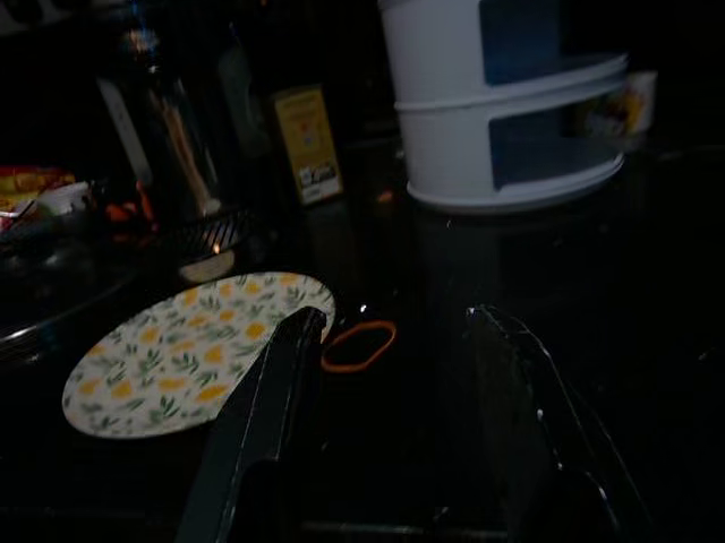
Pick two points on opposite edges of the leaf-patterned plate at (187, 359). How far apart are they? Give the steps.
Physical span ≈ 18.6 cm
Opposite edges: (68, 419), (328, 289)
Span in pixels = √((328 - 68)² + (419 - 289)²) = 291 px
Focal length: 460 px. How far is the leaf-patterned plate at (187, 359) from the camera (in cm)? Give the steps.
Distance = focal length · physical span / span in pixels = 460 · 18.6 / 291 = 29.4 cm
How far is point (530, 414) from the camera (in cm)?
7.3
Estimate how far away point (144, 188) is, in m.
0.51
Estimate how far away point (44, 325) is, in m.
0.40
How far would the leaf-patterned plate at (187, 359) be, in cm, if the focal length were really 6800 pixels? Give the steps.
Distance = focal length · physical span / span in pixels = 6800 · 18.6 / 291 = 434.6 cm
